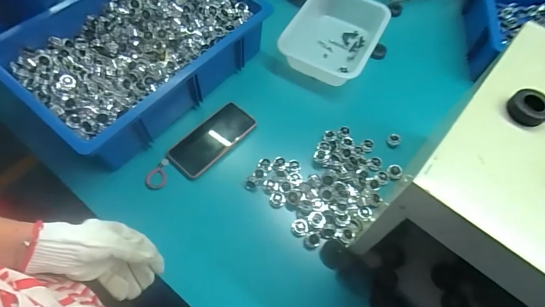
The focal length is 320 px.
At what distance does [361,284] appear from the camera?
508 mm

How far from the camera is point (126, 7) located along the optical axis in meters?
0.680

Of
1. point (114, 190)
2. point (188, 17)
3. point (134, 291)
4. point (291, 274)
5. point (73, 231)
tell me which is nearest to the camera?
point (73, 231)

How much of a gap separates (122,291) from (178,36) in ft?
1.624

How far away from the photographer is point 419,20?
3.004ft

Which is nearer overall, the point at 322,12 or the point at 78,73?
the point at 78,73

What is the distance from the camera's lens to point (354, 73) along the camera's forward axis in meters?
0.670

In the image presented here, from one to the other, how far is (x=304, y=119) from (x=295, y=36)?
0.637ft

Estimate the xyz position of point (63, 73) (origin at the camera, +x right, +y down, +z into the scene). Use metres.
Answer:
(-0.407, -0.155, 0.623)

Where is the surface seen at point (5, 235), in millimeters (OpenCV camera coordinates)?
(-293, 90, 351)

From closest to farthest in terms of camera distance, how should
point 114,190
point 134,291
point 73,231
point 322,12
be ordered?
1. point 73,231
2. point 134,291
3. point 114,190
4. point 322,12

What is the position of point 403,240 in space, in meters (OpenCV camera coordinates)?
(0.224, 0.149, 0.547)

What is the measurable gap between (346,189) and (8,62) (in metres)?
0.676

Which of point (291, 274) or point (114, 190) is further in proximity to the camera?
point (114, 190)

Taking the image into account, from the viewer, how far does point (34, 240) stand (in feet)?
1.177

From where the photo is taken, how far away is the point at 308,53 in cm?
74.8

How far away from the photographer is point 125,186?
614 millimetres

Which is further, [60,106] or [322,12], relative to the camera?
[322,12]

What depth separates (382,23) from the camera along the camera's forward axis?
775 millimetres

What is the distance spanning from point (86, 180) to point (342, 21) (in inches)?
27.78

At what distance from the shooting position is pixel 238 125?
2.109ft

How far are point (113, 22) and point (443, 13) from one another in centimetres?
88.1

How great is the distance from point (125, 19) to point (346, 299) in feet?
2.244
